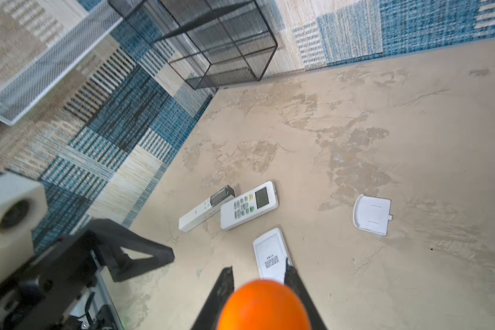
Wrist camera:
Question: Find the distance between the long white remote located at column 258, row 201 and the camera. Give it in millimetres. Answer in JSON.
Answer: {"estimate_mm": 391}

Question: How much does the long white remote located at column 258, row 201 measure along its longest side (millimetres)? Answer in JSON.
Answer: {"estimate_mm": 131}

